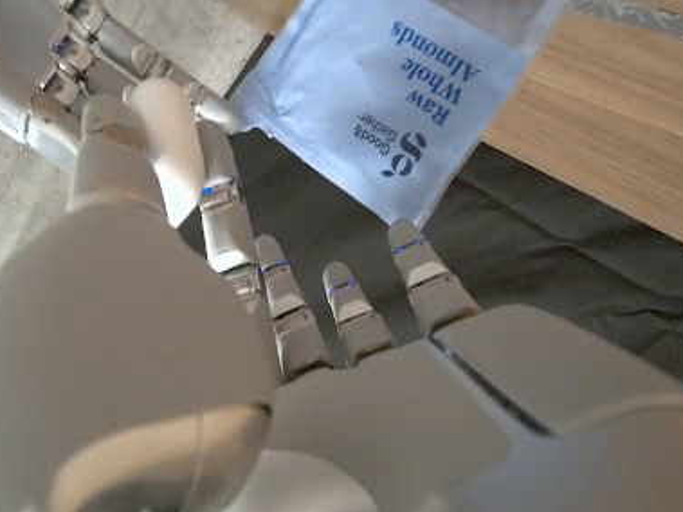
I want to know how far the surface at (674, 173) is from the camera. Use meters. 0.378 meters
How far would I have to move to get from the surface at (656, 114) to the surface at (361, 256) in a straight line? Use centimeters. 34.9 centimeters
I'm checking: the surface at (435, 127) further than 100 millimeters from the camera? yep
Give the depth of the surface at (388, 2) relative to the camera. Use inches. 8.1 inches
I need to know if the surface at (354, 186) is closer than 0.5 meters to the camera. yep
